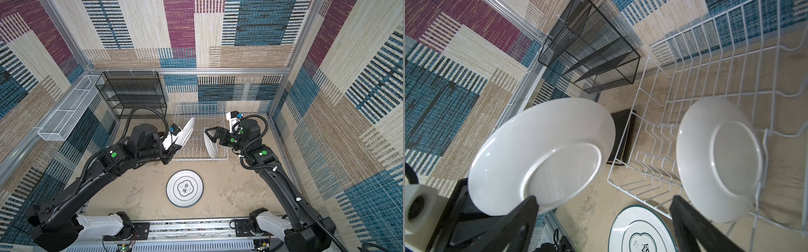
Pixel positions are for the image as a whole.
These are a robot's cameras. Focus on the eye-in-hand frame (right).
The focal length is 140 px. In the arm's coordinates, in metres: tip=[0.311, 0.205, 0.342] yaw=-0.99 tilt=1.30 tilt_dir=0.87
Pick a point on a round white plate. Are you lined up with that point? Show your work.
Round white plate: pixel (539, 153)
Going straight down, the gripper lands at: (726, 235)
Gap right in the picture ≈ -0.064 m
Gap up in the picture ≈ 0.053 m
Picture right, in the arm's axes = (cos(yaw), sin(yaw)) = (cos(-0.99), sin(-0.99)) = (0.549, -0.836)
Picture up, in the arm's axes = (-sin(yaw), cos(yaw)) = (0.836, 0.549)
Move = gap right × picture right + gap up × picture up = -0.064 × (0.549, -0.836) + 0.053 × (0.836, 0.549) = (0.009, 0.083) m
Goal = tip + move = (0.311, 0.205) + (0.009, 0.083) = (0.320, 0.288) m
Distance to move = √(0.009² + 0.083²) = 0.083 m
Lined up (within 0.02 m)? 0.083 ≥ 0.02, so no
